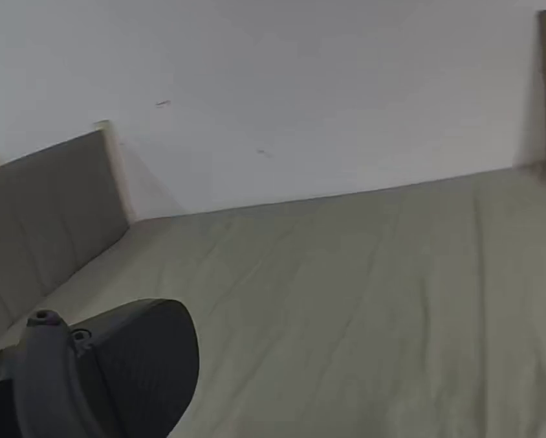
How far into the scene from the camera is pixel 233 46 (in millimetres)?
1067

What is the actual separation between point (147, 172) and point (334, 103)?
2.383 feet

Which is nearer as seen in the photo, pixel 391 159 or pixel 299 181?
pixel 391 159

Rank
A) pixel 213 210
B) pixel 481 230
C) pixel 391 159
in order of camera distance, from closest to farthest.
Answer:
pixel 481 230 → pixel 391 159 → pixel 213 210

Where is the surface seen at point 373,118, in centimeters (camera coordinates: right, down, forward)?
(29.7, -30.0, 104.2)

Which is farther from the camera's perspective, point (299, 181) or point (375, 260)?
point (299, 181)

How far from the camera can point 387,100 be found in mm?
1010

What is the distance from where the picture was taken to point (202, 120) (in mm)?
1192

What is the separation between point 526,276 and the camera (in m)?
0.530

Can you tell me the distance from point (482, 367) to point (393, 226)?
49.2 centimetres

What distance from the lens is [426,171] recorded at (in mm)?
1064

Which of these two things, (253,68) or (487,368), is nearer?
(487,368)

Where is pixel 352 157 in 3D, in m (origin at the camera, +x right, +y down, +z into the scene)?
(0.243, -0.190, 1.108)

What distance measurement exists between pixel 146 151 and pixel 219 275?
63.9 centimetres

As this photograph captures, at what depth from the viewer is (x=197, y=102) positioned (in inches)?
46.16

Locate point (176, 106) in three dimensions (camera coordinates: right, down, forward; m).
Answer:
(-0.337, -0.353, 1.197)

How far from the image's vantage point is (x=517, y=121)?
922 mm

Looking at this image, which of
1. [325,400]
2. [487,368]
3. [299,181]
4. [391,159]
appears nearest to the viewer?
[487,368]

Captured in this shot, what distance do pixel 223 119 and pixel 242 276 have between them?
55.4 cm

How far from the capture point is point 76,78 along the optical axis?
1.270m

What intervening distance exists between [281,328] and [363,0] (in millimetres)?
887

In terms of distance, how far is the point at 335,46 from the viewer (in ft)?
3.228

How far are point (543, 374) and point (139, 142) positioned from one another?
1.319 m
